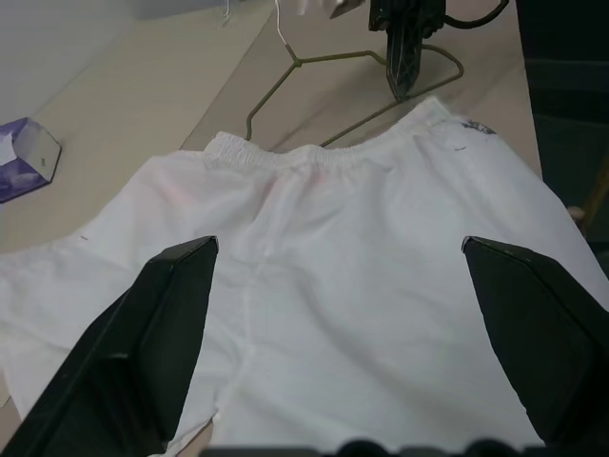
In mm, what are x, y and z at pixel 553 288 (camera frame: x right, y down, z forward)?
(47, 11, 70)

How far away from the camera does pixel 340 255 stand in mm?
282

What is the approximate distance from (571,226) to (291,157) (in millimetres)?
228

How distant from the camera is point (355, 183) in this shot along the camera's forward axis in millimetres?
322

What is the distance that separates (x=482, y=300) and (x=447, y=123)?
0.259m

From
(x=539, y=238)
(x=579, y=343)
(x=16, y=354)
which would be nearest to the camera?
(x=579, y=343)

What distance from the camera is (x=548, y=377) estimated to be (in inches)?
2.75

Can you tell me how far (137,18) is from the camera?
35.23 inches

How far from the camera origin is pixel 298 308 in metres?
0.262

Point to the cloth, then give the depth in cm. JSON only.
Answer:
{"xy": [363, 313], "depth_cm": 25.0}

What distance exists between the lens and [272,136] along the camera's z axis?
431 mm

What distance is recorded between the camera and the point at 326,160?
347 millimetres

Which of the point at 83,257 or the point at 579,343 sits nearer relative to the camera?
the point at 579,343

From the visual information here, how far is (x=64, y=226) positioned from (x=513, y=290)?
0.480m

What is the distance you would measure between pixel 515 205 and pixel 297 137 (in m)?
0.236

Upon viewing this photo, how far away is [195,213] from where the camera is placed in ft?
1.133

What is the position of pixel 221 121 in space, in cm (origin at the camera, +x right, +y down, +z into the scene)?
(-10.5, -13.9, 48.7)
